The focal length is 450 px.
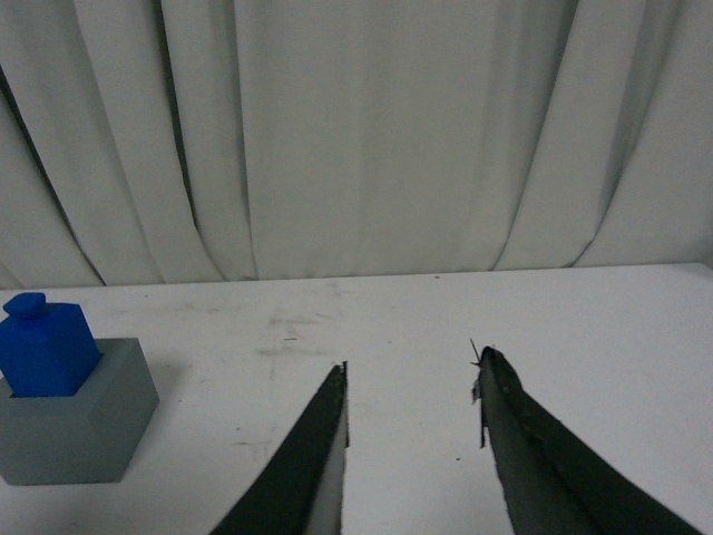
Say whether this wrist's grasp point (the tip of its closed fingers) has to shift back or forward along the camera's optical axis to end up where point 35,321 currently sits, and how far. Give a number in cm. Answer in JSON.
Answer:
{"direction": "forward", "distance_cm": 20.6}

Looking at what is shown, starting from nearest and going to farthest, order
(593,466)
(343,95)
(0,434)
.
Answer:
1. (593,466)
2. (0,434)
3. (343,95)

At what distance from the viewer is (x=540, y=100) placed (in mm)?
489

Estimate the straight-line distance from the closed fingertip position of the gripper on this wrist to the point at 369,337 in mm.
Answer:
419

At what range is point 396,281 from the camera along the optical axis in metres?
0.618

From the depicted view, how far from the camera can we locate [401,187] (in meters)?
0.534

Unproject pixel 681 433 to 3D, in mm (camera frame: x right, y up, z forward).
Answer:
(292, -144, 395)

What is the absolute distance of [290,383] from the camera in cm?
45.1

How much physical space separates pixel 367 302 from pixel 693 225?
46.2cm

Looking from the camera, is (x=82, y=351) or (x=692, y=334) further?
(x=692, y=334)

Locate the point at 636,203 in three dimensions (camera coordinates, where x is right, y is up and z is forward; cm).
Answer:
(36.0, 9.0, 56.7)

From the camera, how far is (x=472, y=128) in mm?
493

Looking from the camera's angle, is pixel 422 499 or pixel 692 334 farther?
pixel 692 334

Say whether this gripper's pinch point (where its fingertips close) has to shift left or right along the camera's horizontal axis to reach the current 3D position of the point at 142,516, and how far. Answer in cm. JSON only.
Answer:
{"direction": "left", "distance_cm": 16.9}

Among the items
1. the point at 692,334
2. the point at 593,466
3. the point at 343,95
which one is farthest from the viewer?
the point at 692,334

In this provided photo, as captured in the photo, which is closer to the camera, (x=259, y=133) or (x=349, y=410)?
(x=349, y=410)

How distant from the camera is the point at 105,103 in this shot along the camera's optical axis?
44.6cm

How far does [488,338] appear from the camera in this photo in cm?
51.3

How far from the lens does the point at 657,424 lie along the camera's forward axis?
404 millimetres

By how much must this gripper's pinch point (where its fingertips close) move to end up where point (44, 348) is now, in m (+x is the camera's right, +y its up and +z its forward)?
(-0.224, -0.030, 0.203)

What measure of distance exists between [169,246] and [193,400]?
21.9 cm

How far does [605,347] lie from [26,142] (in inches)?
26.96

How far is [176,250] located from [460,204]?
1.199ft

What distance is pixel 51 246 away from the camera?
1.841 feet

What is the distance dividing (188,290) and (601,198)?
55.4 centimetres

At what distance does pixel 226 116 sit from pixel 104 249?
0.821 ft

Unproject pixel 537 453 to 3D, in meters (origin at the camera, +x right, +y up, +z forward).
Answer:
(0.029, -0.029, 0.071)
